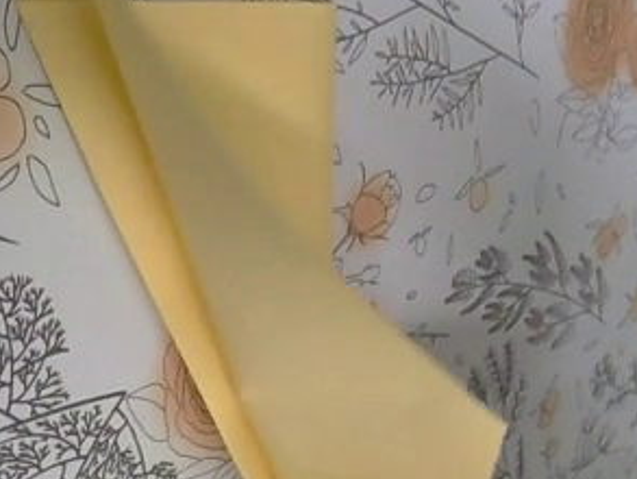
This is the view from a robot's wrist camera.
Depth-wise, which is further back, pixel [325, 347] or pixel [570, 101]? That would be pixel [570, 101].
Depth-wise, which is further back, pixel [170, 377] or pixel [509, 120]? That would be pixel [509, 120].
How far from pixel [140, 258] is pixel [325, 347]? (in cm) About 4.0 centimetres apart.
